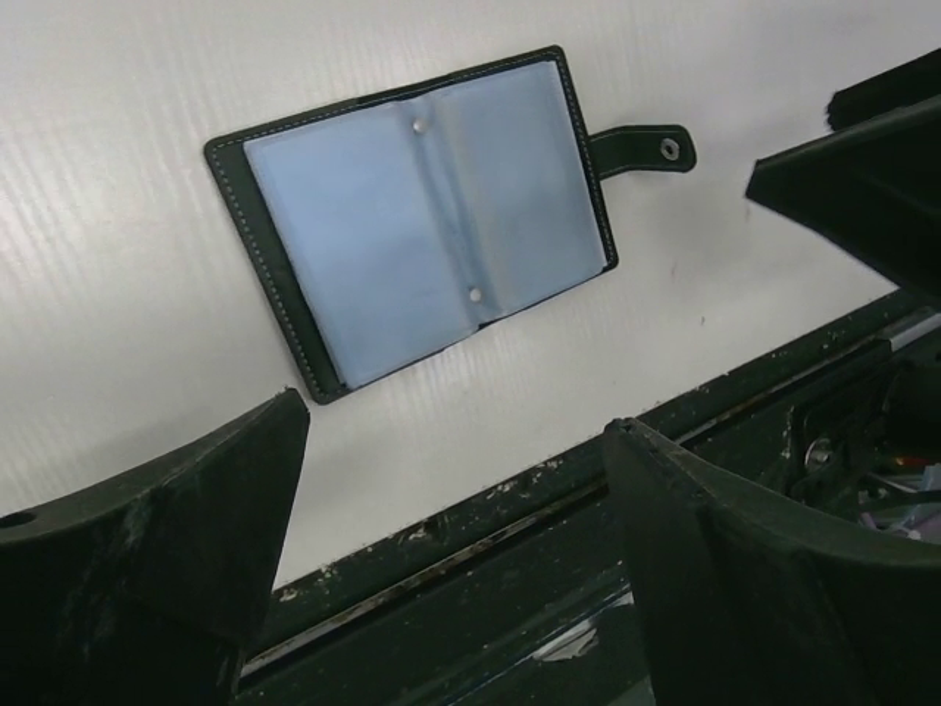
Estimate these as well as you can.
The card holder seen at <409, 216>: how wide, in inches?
3.9 in

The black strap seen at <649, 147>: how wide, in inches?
0.7 in

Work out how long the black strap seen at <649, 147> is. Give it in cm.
4.7 cm

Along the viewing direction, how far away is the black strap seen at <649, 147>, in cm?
25.7 cm

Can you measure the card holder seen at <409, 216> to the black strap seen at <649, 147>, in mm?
115 mm

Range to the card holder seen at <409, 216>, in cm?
22.7 cm

